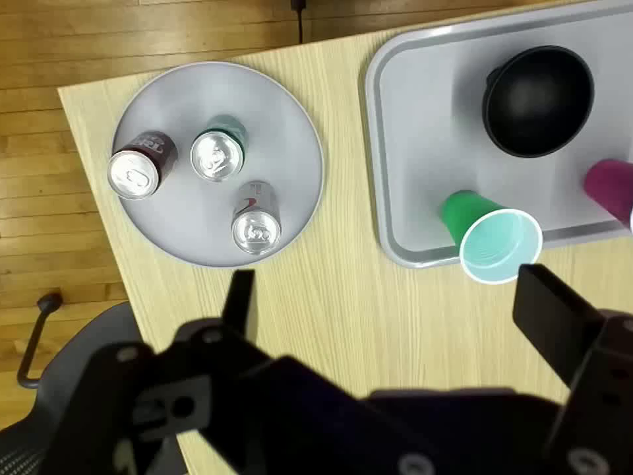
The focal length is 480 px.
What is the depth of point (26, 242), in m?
1.41
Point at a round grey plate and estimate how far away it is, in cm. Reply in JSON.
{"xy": [185, 230], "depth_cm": 64.0}
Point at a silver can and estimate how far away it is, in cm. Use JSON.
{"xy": [255, 225], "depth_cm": 53.0}
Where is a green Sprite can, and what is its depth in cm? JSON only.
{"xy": [218, 153], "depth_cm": 49.8}
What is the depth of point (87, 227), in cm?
140.2
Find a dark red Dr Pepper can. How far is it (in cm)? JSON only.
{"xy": [141, 165], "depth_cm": 50.0}
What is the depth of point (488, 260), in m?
0.59
